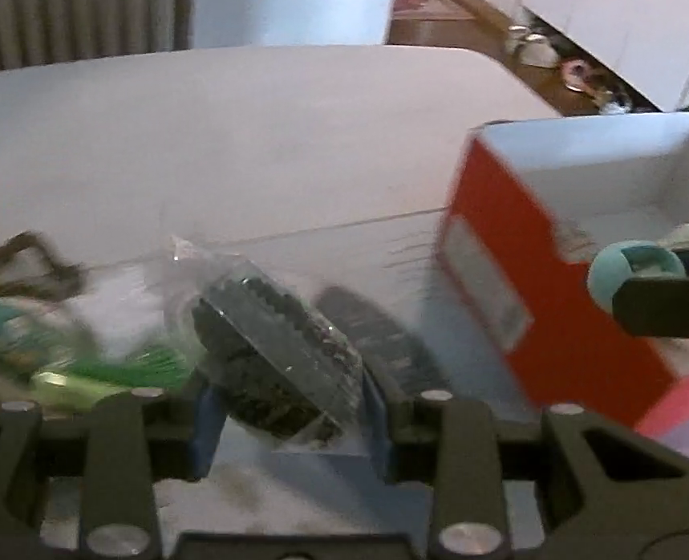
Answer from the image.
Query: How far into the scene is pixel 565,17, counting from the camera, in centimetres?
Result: 230.4 centimetres.
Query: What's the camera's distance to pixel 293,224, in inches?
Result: 17.6 inches.
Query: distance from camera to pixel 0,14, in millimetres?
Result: 921 millimetres.
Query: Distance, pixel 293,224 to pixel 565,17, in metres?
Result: 2.378 metres.
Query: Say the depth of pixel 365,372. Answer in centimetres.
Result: 12.8 centimetres.
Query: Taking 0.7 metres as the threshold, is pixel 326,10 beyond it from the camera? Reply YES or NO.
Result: YES.
